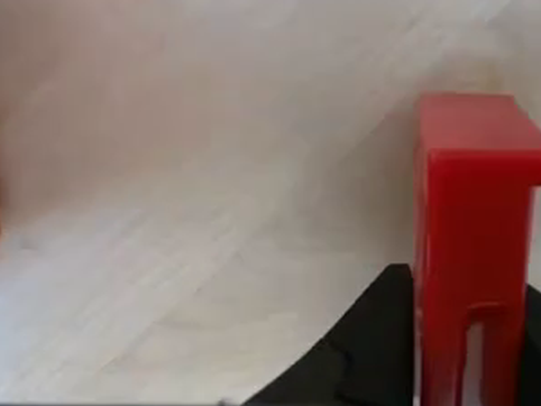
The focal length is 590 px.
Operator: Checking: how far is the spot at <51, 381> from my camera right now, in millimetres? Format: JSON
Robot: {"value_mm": 137}
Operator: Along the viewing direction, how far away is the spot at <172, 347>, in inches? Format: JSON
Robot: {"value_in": 5.1}
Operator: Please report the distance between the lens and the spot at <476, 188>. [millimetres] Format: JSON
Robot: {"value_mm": 65}
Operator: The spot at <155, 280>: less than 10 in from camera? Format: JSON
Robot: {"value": true}
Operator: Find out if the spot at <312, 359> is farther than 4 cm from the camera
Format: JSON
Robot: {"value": true}
